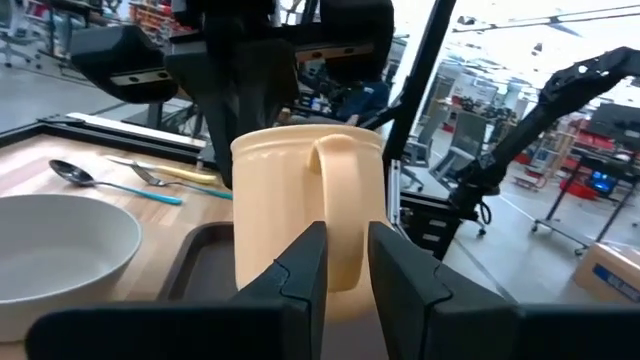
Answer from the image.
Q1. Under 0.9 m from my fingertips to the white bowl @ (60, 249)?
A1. yes

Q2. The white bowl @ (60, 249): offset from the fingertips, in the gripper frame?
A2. left 0.306 m, down 0.139 m, forward 0.215 m

